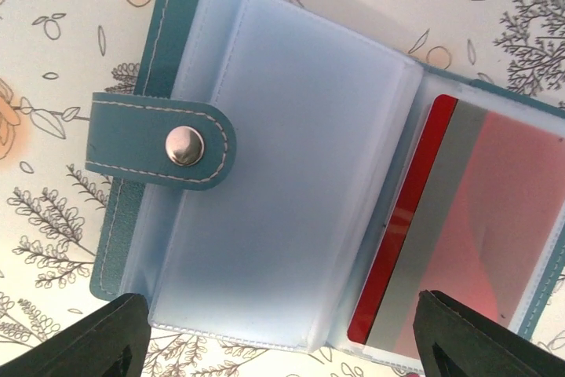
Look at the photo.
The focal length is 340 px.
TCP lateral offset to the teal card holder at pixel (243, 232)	left by 1.2 cm
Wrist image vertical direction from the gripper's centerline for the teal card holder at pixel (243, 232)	up
